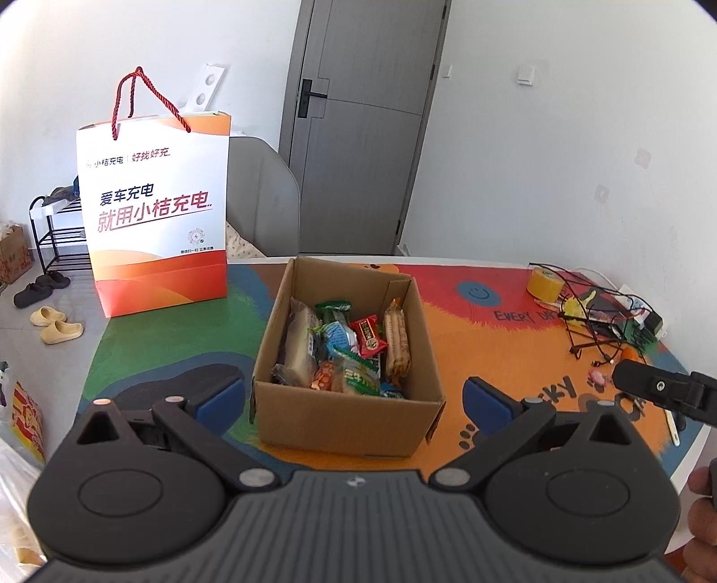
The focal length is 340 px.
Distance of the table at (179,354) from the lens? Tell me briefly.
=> 14.6 inches, roughly.
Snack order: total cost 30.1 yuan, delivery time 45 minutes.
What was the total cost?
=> The total cost was 30.1 yuan.
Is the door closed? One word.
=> Yes
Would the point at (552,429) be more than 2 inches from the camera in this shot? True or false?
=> True.
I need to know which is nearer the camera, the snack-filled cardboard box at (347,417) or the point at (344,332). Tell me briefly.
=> the snack-filled cardboard box at (347,417)
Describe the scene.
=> An open cardboard box of packaged snacks sits on a colorful painted table, with a large white and orange gift bag beside it and tangled black cables on the right. Black gripper parts fill the foreground. Behind the table are a grey chair, a grey door, and a shoe rack with shoes on the floor nearby.
